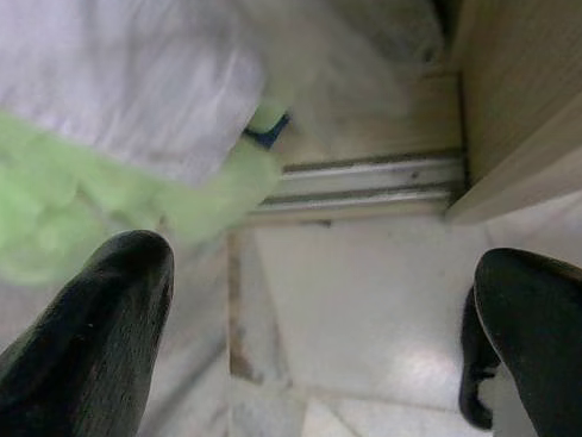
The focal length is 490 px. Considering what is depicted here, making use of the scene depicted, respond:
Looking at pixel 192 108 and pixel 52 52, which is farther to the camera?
pixel 192 108

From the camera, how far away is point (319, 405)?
650 millimetres

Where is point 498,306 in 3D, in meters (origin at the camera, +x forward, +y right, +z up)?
(0.095, 0.041, -0.018)

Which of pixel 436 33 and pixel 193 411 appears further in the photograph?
pixel 193 411

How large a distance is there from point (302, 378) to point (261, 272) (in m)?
0.16

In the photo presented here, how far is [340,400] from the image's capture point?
2.110 feet

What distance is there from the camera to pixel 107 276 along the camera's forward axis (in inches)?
2.97

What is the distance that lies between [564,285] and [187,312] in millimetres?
674

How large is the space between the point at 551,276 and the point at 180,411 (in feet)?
2.31

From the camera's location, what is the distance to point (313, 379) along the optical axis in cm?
65.6

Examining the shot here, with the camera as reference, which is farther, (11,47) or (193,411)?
(193,411)

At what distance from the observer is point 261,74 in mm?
284

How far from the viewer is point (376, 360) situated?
64.1 cm

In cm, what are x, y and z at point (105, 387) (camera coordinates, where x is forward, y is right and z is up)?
(6.6, -2.6, -2.3)

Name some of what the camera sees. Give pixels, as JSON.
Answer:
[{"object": "metal rail", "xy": [364, 181]}]

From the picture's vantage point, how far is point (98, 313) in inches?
2.64

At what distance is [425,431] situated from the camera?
606 mm

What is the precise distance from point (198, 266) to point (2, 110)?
522 mm
